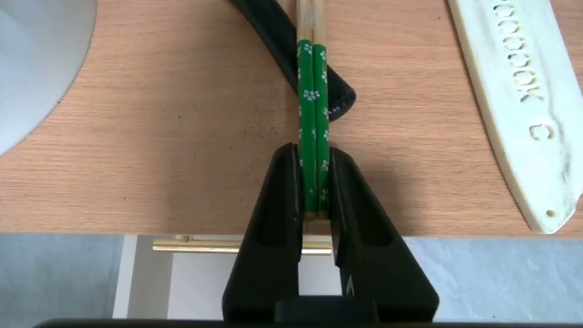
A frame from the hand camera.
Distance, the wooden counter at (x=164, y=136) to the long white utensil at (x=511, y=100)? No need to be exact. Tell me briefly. Estimated: 0.16 m.
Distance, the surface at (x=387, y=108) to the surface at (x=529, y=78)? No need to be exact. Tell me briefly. Estimated: 0.07 m.
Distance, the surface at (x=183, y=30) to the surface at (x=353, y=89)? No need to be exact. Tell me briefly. Estimated: 0.09 m.
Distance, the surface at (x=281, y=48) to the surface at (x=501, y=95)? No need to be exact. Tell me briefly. Estimated: 0.10 m.
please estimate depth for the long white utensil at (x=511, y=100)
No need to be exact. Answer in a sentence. The depth is 0.13 m.
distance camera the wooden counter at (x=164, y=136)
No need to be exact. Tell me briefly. Depth: 0.13 m.
